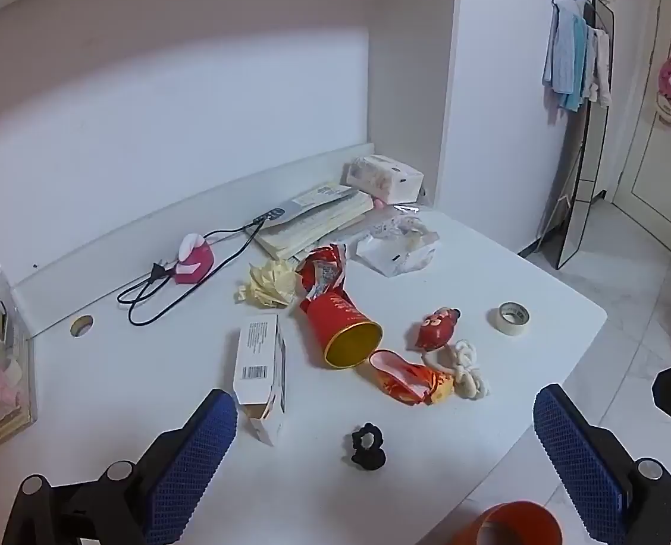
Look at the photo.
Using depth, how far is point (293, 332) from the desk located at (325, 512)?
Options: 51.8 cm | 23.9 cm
23.9 cm
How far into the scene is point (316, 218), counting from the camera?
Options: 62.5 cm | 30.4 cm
62.5 cm
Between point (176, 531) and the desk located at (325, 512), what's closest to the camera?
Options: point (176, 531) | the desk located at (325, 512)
point (176, 531)
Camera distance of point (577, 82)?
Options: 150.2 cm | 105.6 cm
105.6 cm
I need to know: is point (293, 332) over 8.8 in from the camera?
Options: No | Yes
Yes
